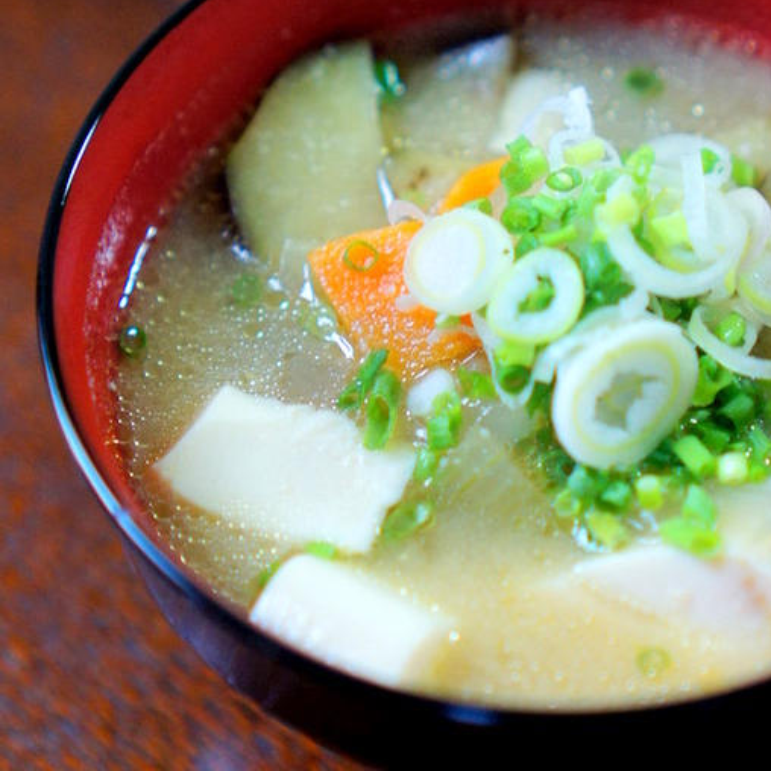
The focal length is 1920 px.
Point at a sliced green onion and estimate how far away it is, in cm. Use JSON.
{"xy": [623, 392], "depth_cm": 21.2}
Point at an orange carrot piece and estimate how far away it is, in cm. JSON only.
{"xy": [377, 296], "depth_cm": 23.2}
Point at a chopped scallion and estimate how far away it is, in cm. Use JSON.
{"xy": [381, 410], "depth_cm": 22.3}
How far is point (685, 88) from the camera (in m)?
0.27
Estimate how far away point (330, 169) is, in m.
0.25
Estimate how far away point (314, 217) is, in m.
0.25
